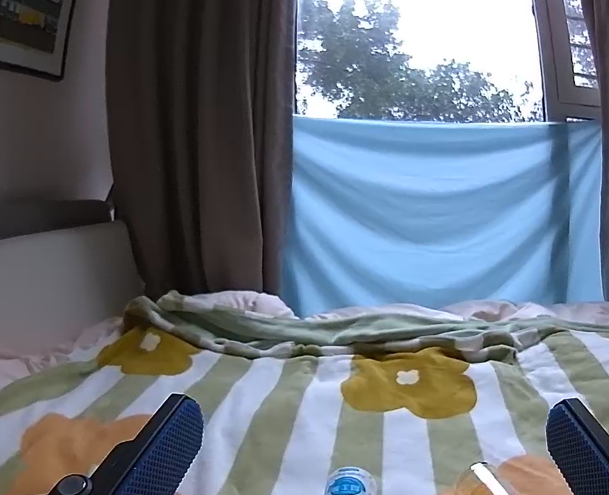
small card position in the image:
not in this picture
the blanket seen at (257, 407) range from camera:
0.649 metres
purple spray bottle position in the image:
not in view
